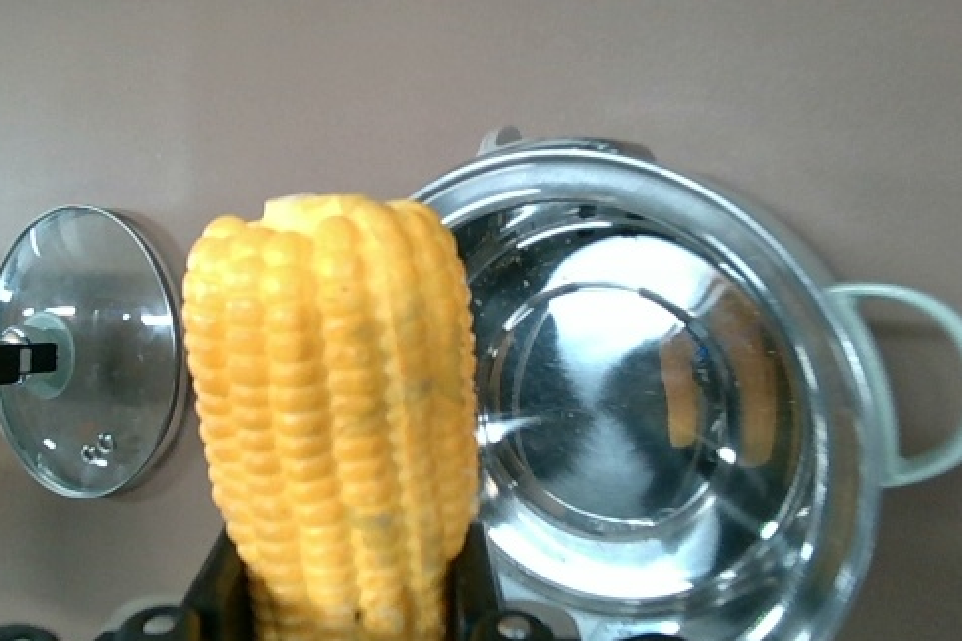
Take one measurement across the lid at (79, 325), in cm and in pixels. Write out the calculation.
Real size ≈ 23.9 cm
Edges: (66, 207), (99, 495)
Size in pixels = sqrt((99 - 66)^2 + (495 - 207)^2) = 290 px
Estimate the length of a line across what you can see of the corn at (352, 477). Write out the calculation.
Real size ≈ 4.7 cm
Edges: (214, 489), (476, 468)
Size in pixels = sqrt((476 - 214)^2 + (489 - 468)^2) = 263 px
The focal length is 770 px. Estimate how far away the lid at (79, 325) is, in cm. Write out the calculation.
Distance = focal length * real size / size in pixels = 770 * 23.9 / 290 = 63.5 cm
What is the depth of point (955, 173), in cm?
35.2
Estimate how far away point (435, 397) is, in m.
0.133
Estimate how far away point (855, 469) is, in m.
0.253
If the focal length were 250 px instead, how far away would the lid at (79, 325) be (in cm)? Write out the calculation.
Distance = focal length * real size / size in pixels = 250 * 23.9 / 290 = 20.6 cm
